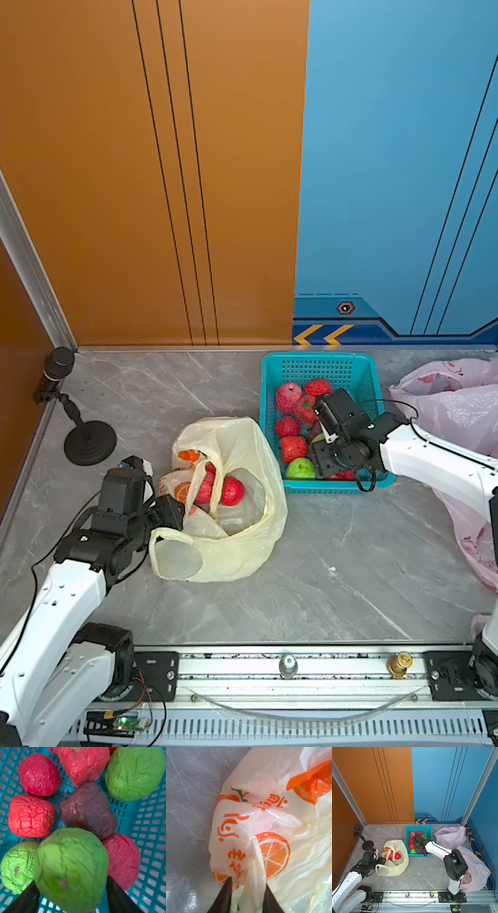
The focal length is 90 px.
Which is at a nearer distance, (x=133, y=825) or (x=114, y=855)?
(x=114, y=855)

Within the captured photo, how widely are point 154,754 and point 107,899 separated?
0.588 ft

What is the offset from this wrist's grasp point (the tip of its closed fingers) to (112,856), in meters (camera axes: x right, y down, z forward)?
(0.043, -0.020, 0.020)

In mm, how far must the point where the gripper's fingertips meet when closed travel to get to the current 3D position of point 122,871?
57

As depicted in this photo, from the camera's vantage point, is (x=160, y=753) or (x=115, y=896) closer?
(x=115, y=896)

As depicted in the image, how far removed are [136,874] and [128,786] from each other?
10.2cm

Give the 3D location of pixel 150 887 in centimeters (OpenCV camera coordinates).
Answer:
(8.1, 6.5, 12.2)

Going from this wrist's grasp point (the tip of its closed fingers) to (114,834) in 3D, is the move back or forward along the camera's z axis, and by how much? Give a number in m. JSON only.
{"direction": "forward", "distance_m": 0.031}

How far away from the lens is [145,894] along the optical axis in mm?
125

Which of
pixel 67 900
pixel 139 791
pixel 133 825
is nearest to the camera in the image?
pixel 67 900

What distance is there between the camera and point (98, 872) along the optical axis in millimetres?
72

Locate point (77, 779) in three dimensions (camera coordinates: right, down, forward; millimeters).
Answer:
(-7, -62, 120)

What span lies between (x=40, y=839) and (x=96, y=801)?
10.5cm

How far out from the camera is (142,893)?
0.420 ft

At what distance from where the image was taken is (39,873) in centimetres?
6.9

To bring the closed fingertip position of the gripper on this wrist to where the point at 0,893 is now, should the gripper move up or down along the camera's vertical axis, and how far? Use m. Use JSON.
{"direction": "down", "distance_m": 0.027}

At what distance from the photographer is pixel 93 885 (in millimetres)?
69

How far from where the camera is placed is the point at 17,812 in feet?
0.340

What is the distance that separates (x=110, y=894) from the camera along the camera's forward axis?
0.280ft

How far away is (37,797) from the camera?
0.119m

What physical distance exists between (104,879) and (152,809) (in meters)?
0.132

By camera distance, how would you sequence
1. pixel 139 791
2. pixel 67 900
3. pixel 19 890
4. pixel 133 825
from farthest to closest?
pixel 133 825 → pixel 139 791 → pixel 19 890 → pixel 67 900

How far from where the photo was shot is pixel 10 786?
0.407 feet

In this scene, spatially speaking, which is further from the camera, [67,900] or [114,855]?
[114,855]

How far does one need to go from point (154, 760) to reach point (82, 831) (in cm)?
11.9

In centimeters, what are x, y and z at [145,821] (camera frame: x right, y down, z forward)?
(9.6, -1.2, 15.6)

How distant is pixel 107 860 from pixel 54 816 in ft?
0.283
